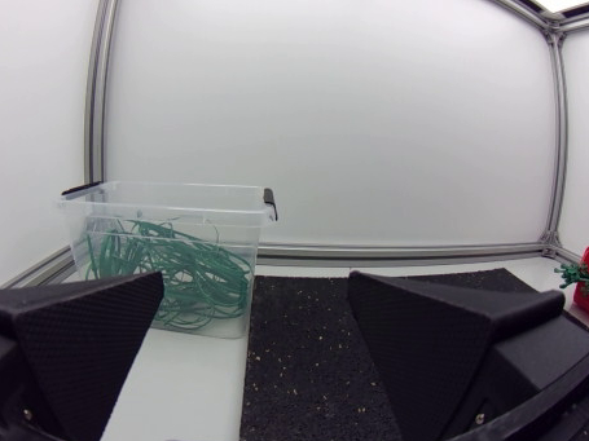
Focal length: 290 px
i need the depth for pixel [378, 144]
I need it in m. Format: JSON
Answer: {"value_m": 0.621}
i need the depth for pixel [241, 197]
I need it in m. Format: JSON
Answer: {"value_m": 0.473}
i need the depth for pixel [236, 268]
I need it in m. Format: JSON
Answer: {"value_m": 0.319}
